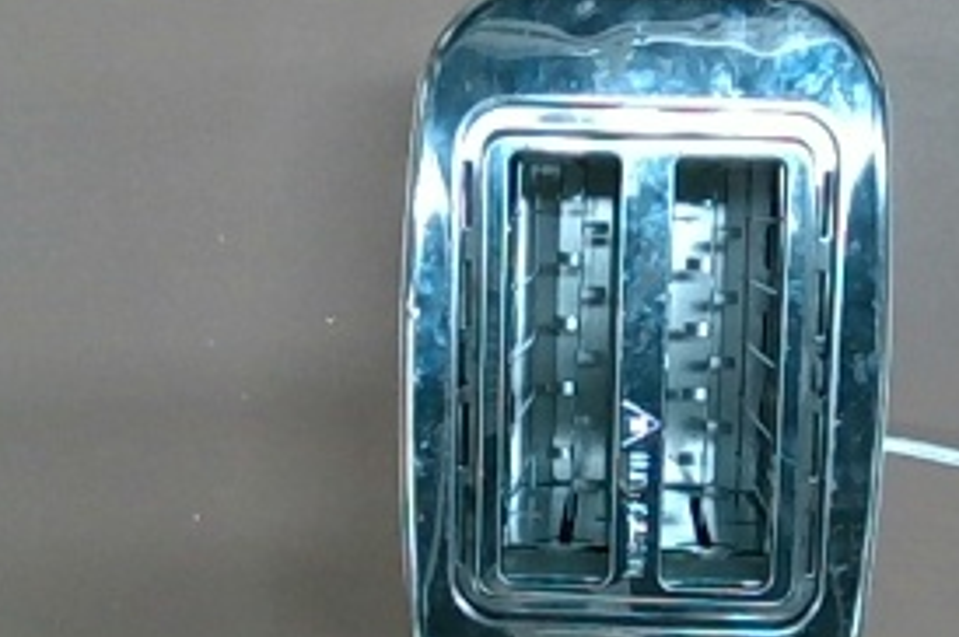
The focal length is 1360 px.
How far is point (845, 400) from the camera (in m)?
0.435
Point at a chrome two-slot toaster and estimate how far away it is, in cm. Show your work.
Location: (652, 404)
Edges: (404, 369), (883, 369)
Span in pixels = 883 − 404 = 479 px
Real span ≈ 15.4 cm
Distance = focal length × real span ÷ span in pixels = 1360 × 15.4 ÷ 479 = 43.7 cm
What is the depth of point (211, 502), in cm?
62.1
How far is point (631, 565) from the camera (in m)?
0.444
